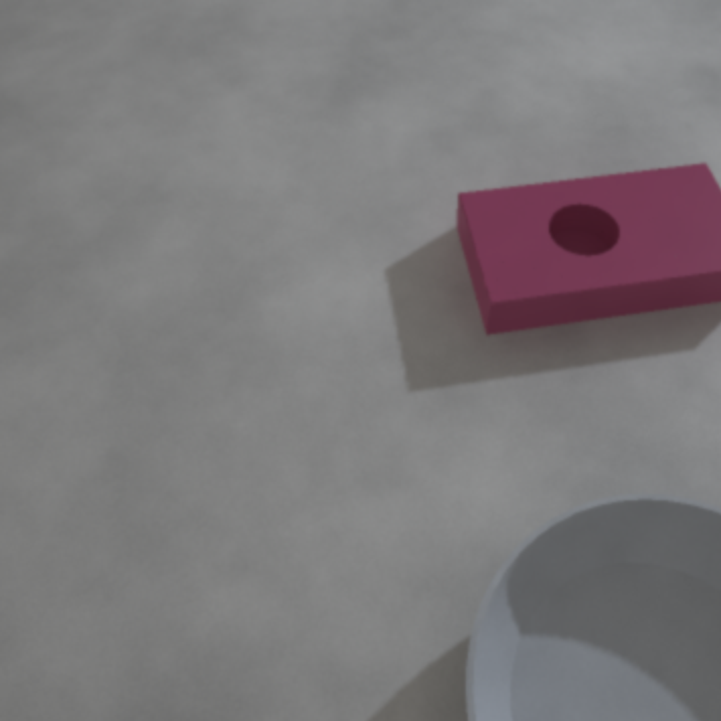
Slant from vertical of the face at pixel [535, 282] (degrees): 90 deg
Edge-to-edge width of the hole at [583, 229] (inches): 1 inch
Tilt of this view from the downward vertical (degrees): 35 deg
